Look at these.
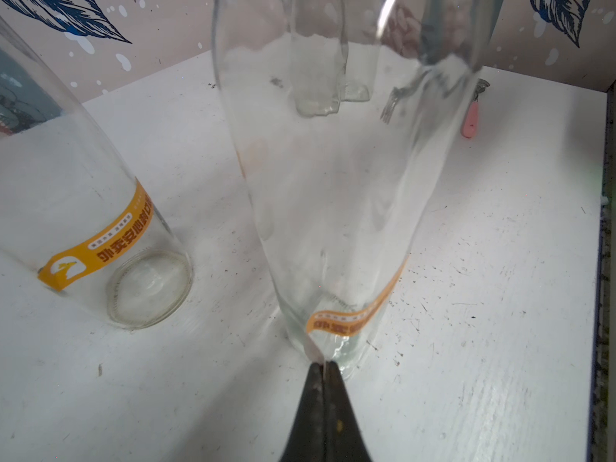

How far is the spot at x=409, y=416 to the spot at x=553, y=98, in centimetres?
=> 50.4 cm
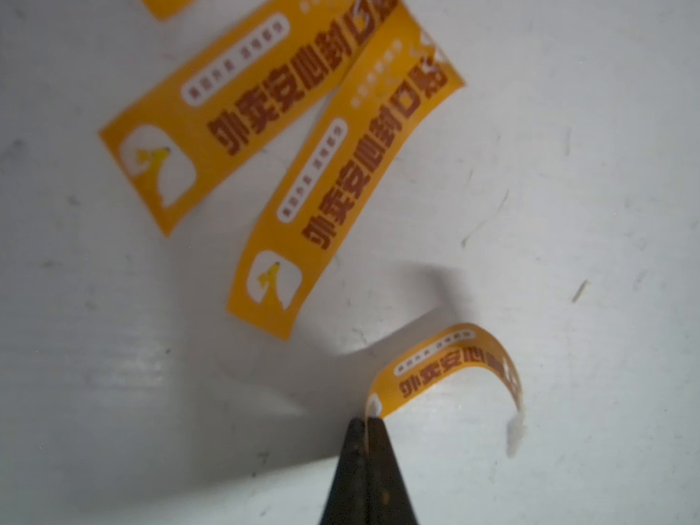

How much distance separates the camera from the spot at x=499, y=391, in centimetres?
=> 10.8 cm
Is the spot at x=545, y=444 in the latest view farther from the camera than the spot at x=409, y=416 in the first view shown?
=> no
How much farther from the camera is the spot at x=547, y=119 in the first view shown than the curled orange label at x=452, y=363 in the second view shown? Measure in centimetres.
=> 25.9 cm
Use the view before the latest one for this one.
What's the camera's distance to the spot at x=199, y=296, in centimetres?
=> 22.8 cm
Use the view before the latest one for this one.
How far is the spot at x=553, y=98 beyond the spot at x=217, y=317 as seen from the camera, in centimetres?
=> 17.5 cm
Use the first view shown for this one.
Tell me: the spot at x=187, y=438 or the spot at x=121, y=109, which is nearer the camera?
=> the spot at x=187, y=438
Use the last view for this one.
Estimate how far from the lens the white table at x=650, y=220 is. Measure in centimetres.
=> 10.5 cm
